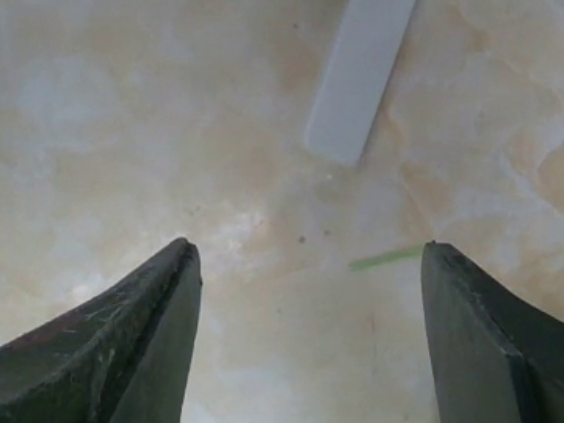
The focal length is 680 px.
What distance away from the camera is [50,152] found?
0.222 m

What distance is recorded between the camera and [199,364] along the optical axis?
22.2 cm

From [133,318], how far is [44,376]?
0.079 feet

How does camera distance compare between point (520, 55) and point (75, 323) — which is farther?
point (520, 55)

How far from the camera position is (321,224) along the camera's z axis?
0.213m

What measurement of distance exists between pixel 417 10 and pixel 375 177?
5.3 cm

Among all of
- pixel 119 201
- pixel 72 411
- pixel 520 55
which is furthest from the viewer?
pixel 119 201

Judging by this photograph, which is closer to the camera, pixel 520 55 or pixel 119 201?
pixel 520 55

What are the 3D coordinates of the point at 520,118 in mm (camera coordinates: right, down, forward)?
(74, -29, 202)

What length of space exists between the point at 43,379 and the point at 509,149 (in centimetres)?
16.3

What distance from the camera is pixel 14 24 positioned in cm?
22.0

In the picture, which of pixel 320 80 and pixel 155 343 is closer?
pixel 155 343

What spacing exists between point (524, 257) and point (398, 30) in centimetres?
8.0

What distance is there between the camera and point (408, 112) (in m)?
0.206

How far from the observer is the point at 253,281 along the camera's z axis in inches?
8.56

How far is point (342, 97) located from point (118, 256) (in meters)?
0.087

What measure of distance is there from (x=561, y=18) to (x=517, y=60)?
0.019 meters

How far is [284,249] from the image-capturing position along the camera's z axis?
0.706 ft

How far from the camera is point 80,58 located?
8.58 inches

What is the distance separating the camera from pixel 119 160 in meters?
0.219

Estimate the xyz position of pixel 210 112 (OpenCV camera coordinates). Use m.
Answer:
(-0.022, -0.032, 0.214)

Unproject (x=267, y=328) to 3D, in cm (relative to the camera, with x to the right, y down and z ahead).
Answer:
(-0.4, 3.7, 21.8)

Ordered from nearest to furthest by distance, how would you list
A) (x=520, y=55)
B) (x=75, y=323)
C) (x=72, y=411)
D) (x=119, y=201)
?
(x=72, y=411)
(x=75, y=323)
(x=520, y=55)
(x=119, y=201)
